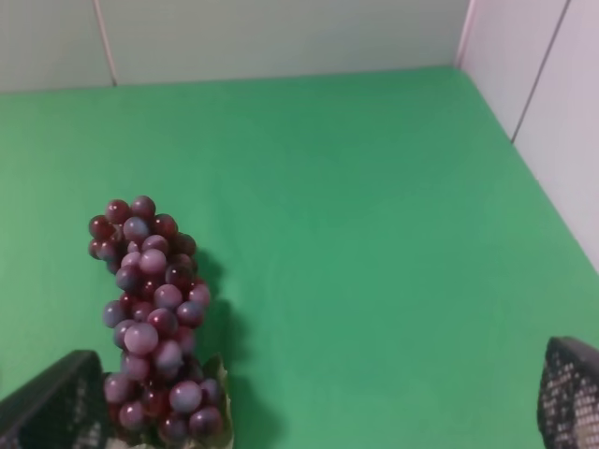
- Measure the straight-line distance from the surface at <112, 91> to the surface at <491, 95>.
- Approximately 44.4 centimeters.
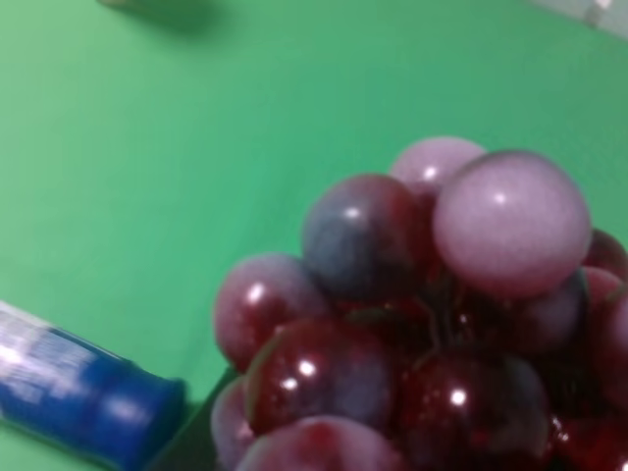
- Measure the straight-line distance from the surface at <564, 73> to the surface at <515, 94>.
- Approximately 4.2 centimeters.
